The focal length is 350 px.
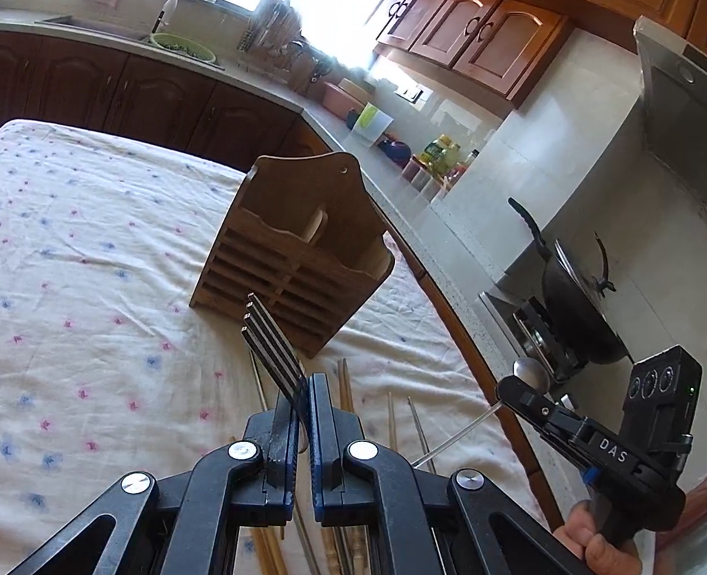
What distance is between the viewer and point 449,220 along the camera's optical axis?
1053 millimetres

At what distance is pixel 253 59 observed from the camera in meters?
1.30

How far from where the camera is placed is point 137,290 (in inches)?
10.60

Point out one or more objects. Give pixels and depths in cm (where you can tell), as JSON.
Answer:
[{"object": "fork", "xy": [272, 346]}, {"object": "wooden holder", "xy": [299, 259], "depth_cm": 28.2}]

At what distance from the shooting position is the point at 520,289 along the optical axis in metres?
0.95

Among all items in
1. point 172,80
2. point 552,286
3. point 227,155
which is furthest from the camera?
point 227,155

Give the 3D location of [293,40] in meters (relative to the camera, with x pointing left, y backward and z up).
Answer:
(0.225, -1.284, 1.140)

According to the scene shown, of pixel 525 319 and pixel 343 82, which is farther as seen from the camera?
pixel 343 82

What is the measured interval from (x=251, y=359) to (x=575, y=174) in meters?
0.91

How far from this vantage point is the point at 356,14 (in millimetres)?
1508

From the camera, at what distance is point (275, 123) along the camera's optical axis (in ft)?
4.03

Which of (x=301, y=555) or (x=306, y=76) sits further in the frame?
(x=306, y=76)

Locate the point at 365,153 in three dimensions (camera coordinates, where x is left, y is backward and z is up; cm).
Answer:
(-5.1, -115.8, 47.0)

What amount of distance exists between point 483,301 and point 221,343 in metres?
0.56

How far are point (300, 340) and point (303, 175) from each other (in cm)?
15.8

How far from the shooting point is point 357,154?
105.3cm

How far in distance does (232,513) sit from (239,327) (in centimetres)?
27.0

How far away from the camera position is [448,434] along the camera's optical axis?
0.40 metres
